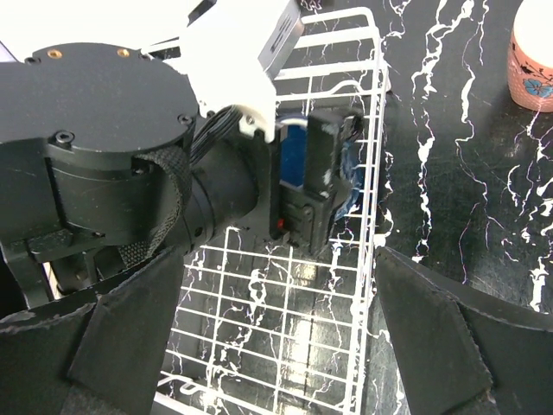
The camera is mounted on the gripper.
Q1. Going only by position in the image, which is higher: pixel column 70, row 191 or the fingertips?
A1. In the image, pixel column 70, row 191 appears higher than the fingertips.

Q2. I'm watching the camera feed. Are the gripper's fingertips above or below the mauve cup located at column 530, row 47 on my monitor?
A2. In the image, the gripper's fingertips are below the mauve cup located at column 530, row 47.

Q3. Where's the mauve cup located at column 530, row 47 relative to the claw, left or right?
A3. Easy: right.

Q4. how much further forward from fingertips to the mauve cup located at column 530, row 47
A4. Something like 166 mm.

